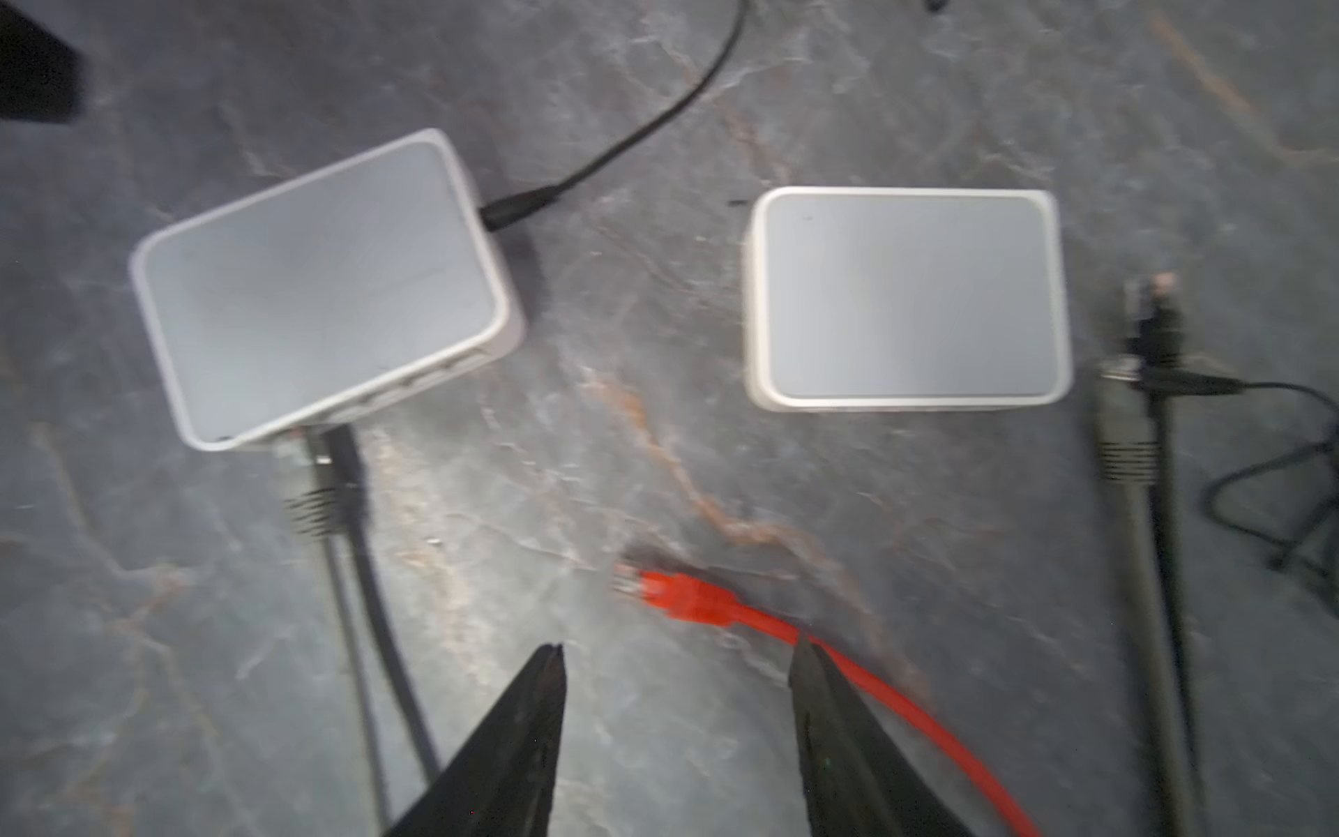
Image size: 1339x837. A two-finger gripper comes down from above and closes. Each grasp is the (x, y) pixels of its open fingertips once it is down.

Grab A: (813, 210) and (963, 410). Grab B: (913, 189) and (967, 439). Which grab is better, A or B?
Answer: B

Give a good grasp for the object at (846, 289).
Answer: [[910, 185], [911, 439]]

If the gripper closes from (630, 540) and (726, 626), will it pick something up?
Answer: No

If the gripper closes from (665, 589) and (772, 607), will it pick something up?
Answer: No

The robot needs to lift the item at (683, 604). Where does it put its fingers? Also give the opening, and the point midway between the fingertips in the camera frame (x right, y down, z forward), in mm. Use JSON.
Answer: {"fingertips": [[695, 651], [730, 559]], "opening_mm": 31, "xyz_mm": [13, 66, 163]}

